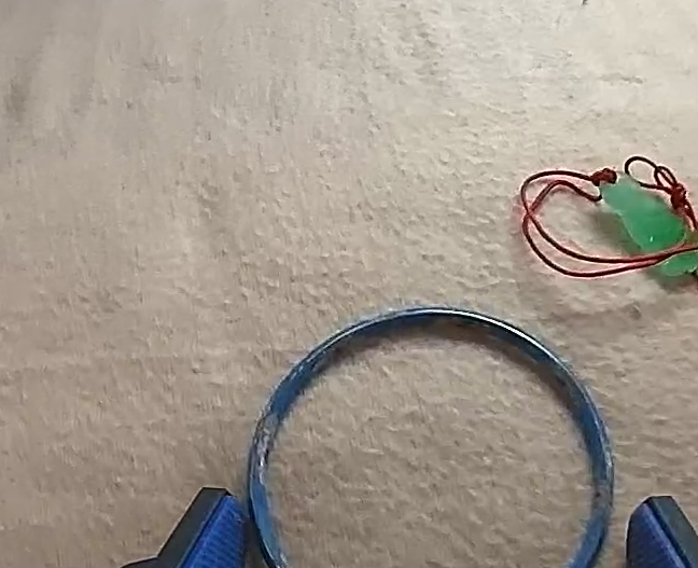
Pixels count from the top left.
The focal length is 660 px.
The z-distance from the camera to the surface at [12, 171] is 170 millimetres.
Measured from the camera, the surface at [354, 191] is 162 millimetres away.
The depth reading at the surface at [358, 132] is 174 millimetres.
